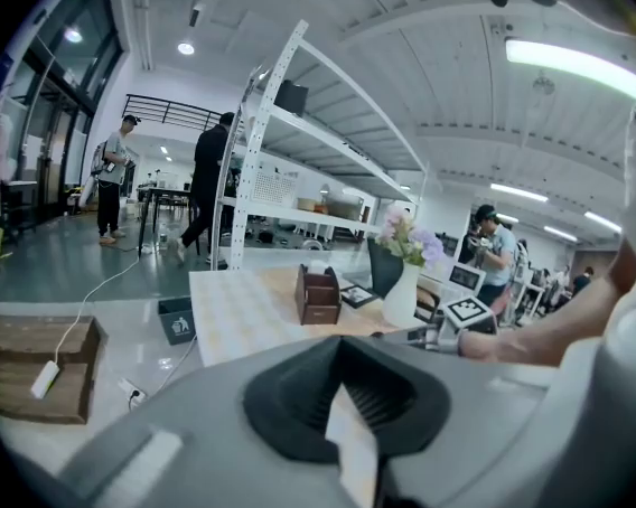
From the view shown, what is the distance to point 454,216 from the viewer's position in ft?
12.443

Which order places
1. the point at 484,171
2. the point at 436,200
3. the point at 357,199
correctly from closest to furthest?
the point at 357,199
the point at 484,171
the point at 436,200

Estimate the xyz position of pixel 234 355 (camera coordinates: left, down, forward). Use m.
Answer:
(0.165, 0.196, 0.288)

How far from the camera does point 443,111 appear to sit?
154.1 cm

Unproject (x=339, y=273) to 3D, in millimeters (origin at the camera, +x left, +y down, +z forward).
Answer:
(-159, 144, 1220)

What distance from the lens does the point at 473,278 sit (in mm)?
1185

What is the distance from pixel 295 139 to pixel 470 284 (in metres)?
1.849

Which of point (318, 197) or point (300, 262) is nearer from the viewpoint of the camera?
point (300, 262)

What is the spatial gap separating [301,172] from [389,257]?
3921mm

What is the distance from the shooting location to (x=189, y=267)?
60.62 inches

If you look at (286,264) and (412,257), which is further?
(286,264)

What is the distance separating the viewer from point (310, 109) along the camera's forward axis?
1.113m

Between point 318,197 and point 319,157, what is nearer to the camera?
point 319,157

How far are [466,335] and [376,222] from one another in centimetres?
234.0

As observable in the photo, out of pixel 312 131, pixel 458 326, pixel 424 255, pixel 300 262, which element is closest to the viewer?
pixel 458 326

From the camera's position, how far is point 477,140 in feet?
4.965

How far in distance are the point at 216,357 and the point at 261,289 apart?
300 millimetres

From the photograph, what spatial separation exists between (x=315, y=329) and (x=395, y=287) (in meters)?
0.272

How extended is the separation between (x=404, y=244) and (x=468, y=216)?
16.507 feet

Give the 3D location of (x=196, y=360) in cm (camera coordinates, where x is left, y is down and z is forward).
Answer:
(84.7, 72.7, 93.1)

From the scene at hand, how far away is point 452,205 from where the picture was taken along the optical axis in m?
3.774

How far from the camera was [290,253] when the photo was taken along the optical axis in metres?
1.421

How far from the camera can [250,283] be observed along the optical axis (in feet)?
1.910
